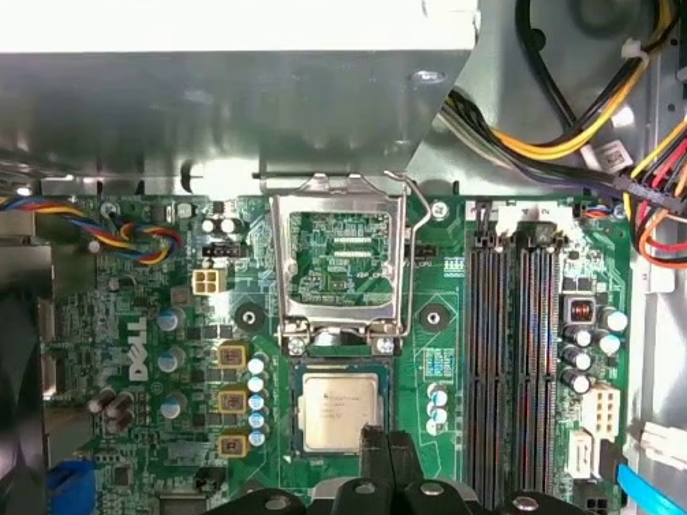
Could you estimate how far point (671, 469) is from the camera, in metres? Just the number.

0.232

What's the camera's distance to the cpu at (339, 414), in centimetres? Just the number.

21.6

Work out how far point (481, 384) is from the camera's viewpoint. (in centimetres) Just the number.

21.5

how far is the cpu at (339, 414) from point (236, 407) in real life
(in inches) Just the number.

1.6

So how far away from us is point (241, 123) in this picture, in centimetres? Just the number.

12.9

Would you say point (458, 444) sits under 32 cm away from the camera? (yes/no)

Yes

